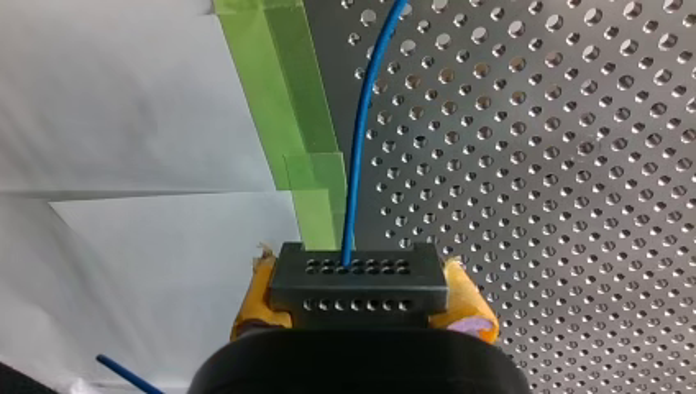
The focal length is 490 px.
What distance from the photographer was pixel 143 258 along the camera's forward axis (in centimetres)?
41.2

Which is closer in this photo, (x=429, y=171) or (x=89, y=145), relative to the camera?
(x=429, y=171)

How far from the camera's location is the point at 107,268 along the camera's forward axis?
424 millimetres

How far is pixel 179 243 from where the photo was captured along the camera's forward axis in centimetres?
39.6

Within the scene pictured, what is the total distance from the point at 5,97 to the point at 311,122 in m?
0.21

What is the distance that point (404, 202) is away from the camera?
0.35m

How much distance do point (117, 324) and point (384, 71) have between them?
358 mm

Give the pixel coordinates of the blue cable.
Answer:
[361,133]

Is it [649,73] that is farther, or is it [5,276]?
[5,276]

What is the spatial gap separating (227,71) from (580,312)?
315mm

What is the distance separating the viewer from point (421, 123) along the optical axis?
31.3 centimetres

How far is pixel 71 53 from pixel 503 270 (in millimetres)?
329

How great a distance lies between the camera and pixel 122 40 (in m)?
0.30

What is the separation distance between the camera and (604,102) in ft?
0.98

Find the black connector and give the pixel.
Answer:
[358,284]

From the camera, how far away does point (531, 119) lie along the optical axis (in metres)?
0.30

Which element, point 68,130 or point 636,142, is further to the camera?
point 68,130

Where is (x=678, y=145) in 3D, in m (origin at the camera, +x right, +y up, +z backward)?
(0.202, 0.040, -0.305)

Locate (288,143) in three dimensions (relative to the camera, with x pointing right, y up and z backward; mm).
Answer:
(-41, 45, -329)
